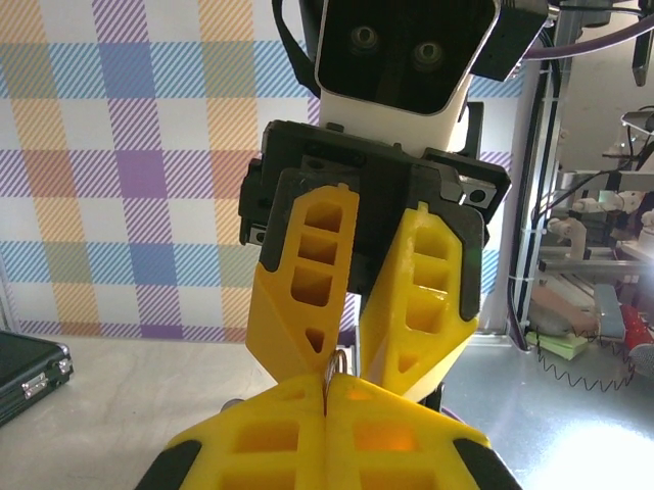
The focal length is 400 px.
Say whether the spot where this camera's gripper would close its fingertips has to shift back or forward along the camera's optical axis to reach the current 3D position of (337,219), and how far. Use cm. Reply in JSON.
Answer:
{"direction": "forward", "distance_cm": 3.4}

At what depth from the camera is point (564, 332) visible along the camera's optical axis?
0.707 meters

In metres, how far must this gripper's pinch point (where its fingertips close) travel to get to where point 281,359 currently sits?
0.018

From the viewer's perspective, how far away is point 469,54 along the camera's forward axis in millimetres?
119

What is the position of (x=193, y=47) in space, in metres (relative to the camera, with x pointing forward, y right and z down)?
(0.660, -0.211, -0.330)

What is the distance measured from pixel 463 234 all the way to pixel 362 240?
0.043 m

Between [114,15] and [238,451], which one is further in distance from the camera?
[114,15]

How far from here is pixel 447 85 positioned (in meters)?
0.129

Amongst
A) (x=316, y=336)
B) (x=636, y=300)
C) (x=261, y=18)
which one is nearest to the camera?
(x=316, y=336)

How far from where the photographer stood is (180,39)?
65.7cm

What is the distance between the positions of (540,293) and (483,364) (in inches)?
11.20

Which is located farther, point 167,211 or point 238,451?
point 167,211

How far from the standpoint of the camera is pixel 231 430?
0.068m

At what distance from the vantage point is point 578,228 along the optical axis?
43.30 inches

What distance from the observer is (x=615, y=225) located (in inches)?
43.09

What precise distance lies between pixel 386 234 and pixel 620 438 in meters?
0.563

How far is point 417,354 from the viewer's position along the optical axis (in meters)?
0.105

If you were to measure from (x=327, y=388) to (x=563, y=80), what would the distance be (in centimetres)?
70.3

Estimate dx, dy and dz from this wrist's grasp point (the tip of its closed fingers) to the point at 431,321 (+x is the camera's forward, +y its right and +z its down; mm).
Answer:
(24, 31, -13)

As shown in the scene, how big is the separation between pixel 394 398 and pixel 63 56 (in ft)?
2.727

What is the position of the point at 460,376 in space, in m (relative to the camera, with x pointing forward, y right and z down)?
(0.639, 0.223, 0.208)

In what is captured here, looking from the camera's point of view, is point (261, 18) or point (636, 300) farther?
point (636, 300)

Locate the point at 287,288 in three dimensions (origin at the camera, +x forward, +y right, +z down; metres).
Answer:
(0.107, -0.009, 0.011)

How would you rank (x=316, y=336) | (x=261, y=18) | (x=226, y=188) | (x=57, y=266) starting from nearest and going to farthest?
(x=316, y=336), (x=261, y=18), (x=226, y=188), (x=57, y=266)

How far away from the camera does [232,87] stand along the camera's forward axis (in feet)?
2.221

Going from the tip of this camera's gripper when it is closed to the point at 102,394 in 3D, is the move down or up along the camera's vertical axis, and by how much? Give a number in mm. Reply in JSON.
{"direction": "down", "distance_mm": 186}

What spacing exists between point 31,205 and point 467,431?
914mm
